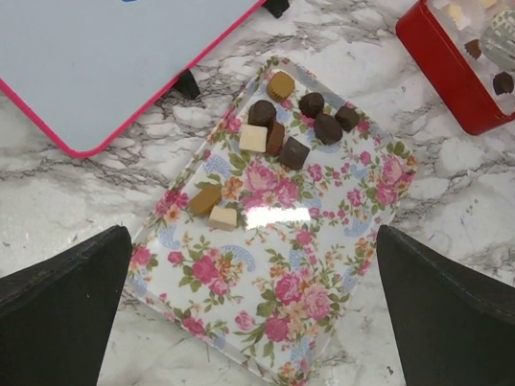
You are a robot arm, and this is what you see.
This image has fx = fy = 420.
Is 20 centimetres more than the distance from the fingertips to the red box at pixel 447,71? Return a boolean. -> False
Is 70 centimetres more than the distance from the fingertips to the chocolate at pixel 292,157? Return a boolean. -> True
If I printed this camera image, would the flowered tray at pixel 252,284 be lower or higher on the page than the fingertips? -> Lower
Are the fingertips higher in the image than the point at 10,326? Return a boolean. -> True
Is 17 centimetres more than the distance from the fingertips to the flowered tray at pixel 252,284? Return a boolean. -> False
